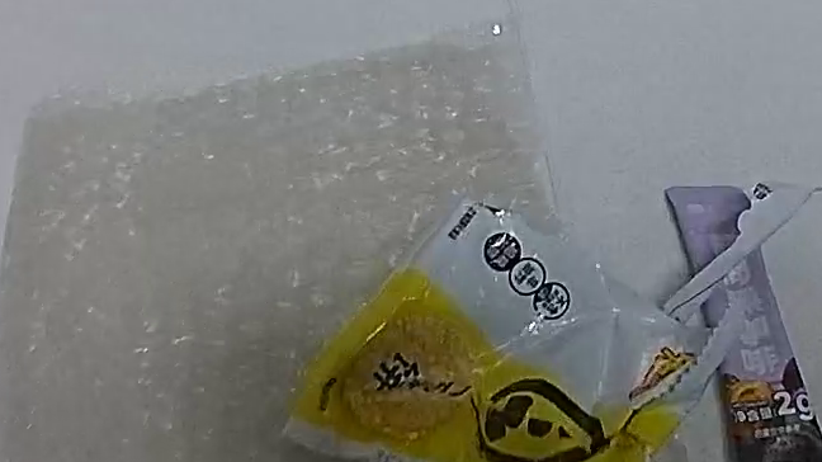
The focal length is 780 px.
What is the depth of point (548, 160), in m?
0.252
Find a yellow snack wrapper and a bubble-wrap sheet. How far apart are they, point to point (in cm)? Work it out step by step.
Yellow snack wrapper: at (499, 378), depth ~ 18.9 cm
Bubble-wrap sheet: at (188, 246), depth ~ 22.5 cm
Difference across the image ~ 10.1 cm
Depth difference = 22.5 - 18.9 = 3.6 cm
Straight-line distance = sqrt(difference across the image**2 + depth difference**2) = sqrt(10.1**2 + 3.6**2) = 10.7 cm
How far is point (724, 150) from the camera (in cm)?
26.2
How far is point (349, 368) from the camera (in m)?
0.184
